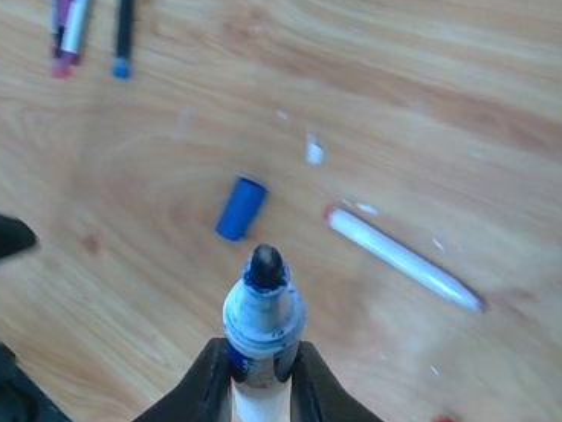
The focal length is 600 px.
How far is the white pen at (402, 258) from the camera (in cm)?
27.6
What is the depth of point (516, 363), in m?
0.237
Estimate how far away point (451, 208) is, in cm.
25.4
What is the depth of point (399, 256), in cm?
26.1
